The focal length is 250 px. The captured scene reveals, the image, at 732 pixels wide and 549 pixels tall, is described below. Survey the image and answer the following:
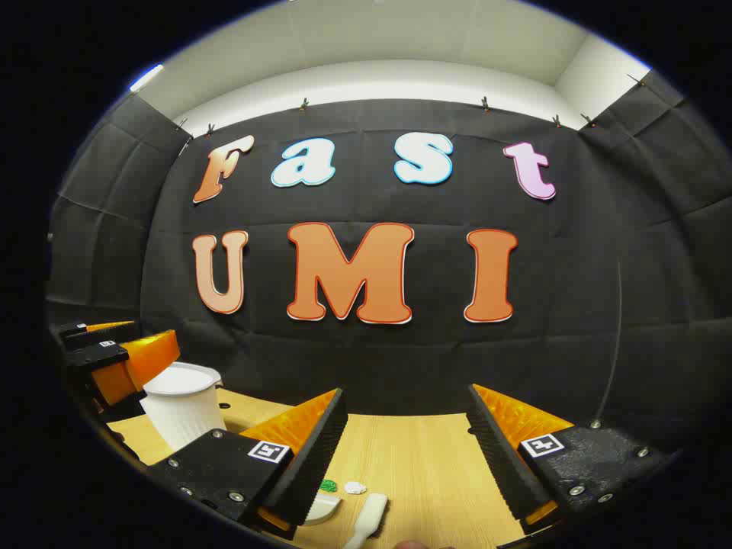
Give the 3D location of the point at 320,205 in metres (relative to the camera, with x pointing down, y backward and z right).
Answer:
(-0.209, -0.625, -0.125)

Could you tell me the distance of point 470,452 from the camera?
0.38m

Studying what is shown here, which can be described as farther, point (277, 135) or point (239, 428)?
point (277, 135)

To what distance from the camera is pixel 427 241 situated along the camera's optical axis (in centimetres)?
58.4

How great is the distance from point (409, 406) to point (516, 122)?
112.3 cm

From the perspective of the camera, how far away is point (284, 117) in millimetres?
676

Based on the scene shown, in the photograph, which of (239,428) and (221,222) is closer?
(239,428)

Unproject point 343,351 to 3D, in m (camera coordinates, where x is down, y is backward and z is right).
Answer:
(0.234, -0.621, -0.064)

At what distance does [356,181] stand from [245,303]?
1.641 feet

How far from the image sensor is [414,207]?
23.29 inches

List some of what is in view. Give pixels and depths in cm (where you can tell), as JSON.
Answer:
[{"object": "white bin", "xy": [183, 408]}, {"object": "broom", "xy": [368, 517]}, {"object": "bench", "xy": [427, 458], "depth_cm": 38.8}]

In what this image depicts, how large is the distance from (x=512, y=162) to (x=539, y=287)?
1.432ft

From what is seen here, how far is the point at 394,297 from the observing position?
0.59 m

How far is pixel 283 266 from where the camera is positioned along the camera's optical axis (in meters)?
0.64

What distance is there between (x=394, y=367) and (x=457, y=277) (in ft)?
1.04

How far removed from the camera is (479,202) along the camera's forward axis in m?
0.57

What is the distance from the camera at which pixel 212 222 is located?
66.9cm
